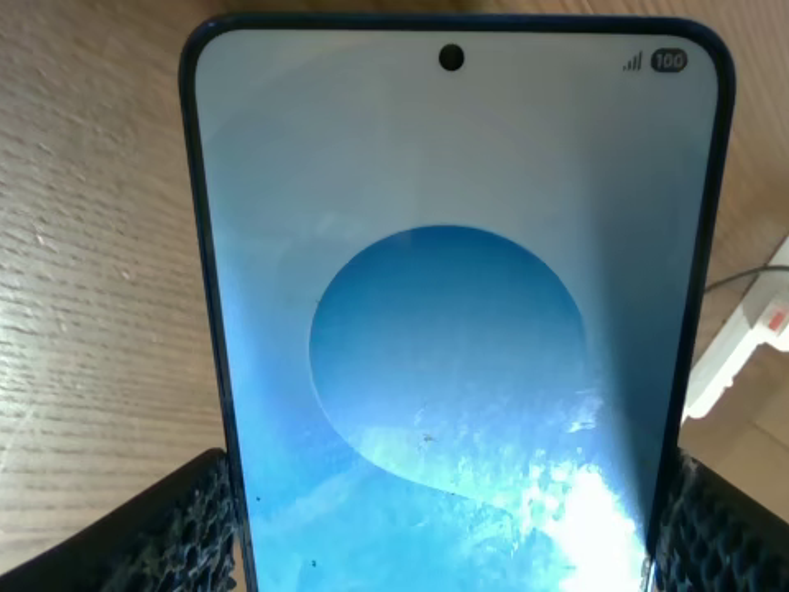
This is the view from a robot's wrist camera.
State the distance between the gripper fingertips and the phone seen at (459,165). -> 2.2 inches
